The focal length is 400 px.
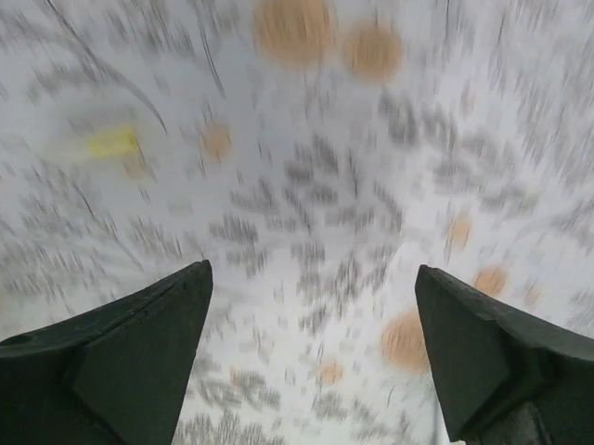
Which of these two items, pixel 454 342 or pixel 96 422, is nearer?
pixel 96 422

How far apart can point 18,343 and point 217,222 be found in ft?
0.428

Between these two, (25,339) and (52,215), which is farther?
(52,215)

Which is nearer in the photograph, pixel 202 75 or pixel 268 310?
pixel 202 75

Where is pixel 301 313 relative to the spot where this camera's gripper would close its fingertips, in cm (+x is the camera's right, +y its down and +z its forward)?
(-0.3, 3.0, 7.1)

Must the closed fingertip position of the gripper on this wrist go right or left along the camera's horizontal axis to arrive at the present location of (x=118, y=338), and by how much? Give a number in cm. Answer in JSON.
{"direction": "left", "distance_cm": 4.3}

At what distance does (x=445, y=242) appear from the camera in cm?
21.8

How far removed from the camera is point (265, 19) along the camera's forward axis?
190mm

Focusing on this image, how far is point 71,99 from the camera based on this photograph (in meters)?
0.191

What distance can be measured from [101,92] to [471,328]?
0.614ft

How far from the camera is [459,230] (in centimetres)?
21.7

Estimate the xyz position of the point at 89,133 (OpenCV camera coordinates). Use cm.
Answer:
(-9.9, -4.3, 19.4)

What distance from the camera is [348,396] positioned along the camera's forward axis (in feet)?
0.761

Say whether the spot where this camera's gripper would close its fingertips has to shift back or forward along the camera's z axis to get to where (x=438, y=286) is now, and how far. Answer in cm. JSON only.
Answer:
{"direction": "back", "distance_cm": 2.8}

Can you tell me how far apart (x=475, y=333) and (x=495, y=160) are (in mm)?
148

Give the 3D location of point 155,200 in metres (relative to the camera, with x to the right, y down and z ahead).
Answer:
(-0.070, -0.011, 0.203)

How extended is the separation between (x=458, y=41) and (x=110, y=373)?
207 mm

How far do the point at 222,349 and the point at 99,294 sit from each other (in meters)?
0.070

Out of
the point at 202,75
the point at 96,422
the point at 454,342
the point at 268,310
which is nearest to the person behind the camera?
the point at 96,422

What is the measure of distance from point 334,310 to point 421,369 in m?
0.067

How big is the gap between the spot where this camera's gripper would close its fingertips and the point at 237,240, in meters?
0.071

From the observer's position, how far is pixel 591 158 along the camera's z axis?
0.215 metres

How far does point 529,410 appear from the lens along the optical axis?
0.069 meters

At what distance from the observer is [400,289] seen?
0.221 m

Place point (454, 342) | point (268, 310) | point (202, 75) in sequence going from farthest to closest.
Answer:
point (268, 310)
point (202, 75)
point (454, 342)

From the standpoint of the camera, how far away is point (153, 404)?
103mm

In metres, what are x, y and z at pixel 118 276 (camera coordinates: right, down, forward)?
(-0.092, 0.028, 0.209)
